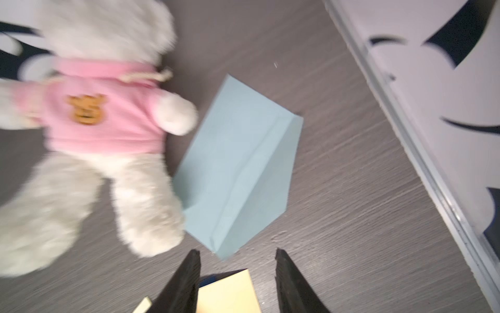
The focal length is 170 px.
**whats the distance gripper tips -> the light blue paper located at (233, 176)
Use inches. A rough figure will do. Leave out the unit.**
6

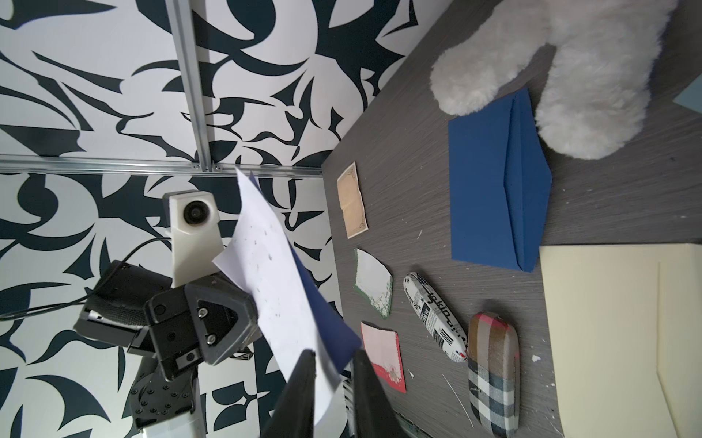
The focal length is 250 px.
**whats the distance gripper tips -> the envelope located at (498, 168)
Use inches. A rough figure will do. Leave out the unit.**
14

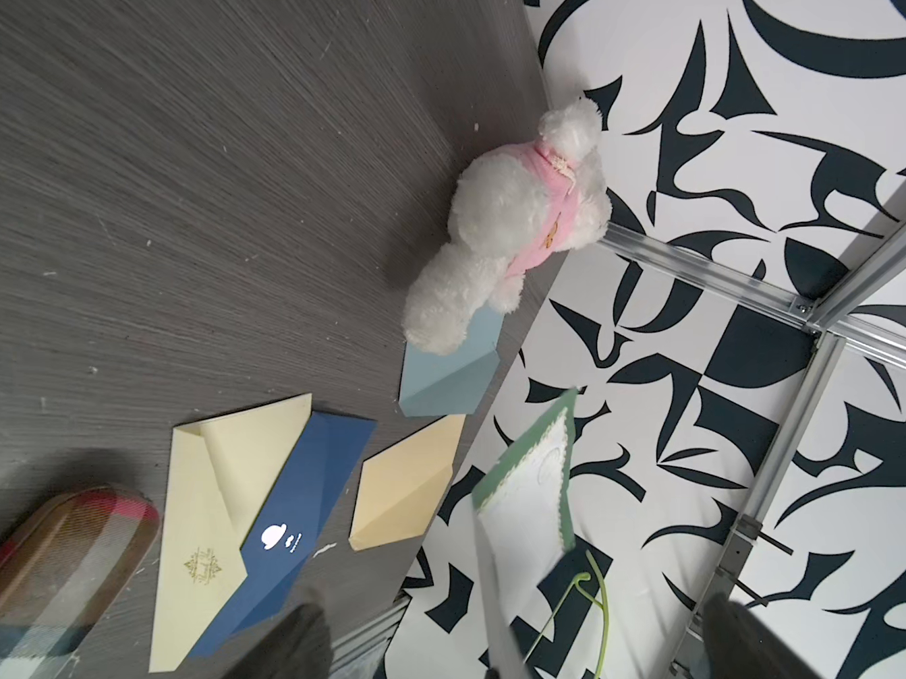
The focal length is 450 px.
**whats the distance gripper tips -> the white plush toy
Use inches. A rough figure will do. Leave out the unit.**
11

